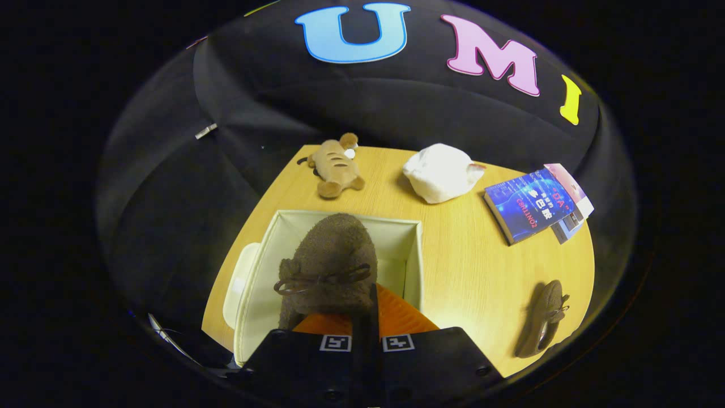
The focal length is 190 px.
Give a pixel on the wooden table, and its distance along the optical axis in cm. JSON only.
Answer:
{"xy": [464, 272], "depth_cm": 32.3}

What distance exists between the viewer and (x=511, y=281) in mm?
285

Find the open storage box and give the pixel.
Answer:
(408, 250)

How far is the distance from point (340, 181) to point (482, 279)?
41.1 cm

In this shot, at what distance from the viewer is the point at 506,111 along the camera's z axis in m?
0.39

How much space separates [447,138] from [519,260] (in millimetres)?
495

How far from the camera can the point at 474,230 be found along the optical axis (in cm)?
37.9

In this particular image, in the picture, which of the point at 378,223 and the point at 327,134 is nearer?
the point at 378,223

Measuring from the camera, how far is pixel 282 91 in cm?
48.8

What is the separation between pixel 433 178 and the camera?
14.27 inches

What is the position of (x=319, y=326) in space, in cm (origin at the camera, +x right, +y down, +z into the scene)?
(-2.7, 7.3, 8.2)

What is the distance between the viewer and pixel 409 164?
15.88 inches

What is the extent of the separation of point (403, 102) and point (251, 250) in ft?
2.09

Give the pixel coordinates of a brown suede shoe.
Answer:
[331,260]

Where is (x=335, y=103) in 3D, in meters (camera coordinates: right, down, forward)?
(-0.111, -0.419, 0.528)

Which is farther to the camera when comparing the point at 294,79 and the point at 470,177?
the point at 294,79

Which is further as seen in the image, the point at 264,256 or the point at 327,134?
the point at 327,134

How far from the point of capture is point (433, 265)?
34.1 cm

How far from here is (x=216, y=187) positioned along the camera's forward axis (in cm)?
61.6

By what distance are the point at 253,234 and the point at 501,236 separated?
0.61 metres
